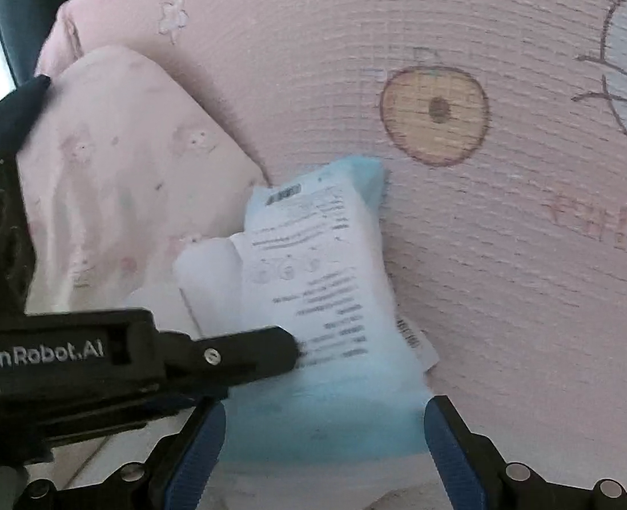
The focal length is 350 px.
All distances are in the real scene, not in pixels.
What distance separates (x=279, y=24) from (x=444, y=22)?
0.119 m

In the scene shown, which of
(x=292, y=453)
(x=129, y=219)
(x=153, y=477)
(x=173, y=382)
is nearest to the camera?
(x=153, y=477)

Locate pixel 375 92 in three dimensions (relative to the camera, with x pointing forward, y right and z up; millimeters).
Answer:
(199, 37, 101)

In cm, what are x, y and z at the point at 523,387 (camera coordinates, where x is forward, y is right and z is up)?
(17.3, 12.7, -7.5)

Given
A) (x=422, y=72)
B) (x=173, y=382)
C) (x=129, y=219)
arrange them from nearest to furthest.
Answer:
(x=173, y=382)
(x=422, y=72)
(x=129, y=219)

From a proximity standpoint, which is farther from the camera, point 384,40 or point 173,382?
point 384,40

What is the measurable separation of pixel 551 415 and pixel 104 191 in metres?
0.335

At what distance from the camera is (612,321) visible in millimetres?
145

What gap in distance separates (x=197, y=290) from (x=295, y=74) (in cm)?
16.2

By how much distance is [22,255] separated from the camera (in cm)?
7.8

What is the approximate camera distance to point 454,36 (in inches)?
6.19

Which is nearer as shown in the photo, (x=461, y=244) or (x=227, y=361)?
(x=227, y=361)

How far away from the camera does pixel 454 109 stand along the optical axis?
174 mm

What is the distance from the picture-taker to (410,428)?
11.6cm

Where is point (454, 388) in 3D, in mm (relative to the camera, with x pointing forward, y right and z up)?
(194, 88, -80)

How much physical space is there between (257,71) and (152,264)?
0.162m

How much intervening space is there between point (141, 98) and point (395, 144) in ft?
0.684

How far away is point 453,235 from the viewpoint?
19.7 centimetres

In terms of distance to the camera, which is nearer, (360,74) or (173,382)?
(173,382)

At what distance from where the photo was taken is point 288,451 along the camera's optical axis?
4.96 inches

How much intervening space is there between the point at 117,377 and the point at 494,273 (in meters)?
0.190

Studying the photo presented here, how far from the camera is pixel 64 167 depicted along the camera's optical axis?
8.73 inches

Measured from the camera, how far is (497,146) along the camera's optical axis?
0.167 m
